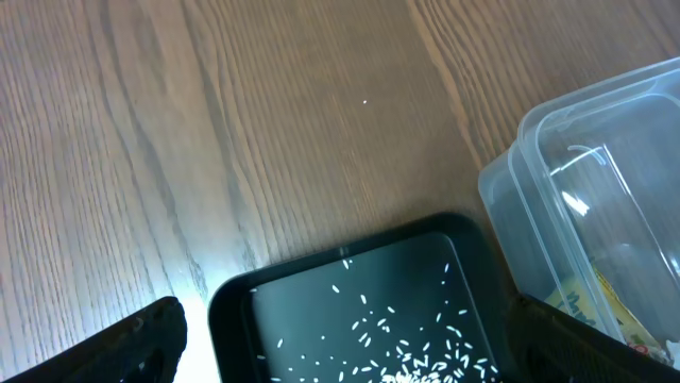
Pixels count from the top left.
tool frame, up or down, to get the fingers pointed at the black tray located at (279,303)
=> Down.
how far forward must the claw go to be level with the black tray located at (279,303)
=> 12.4 centimeters.
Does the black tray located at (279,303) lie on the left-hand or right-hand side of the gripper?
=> Left.
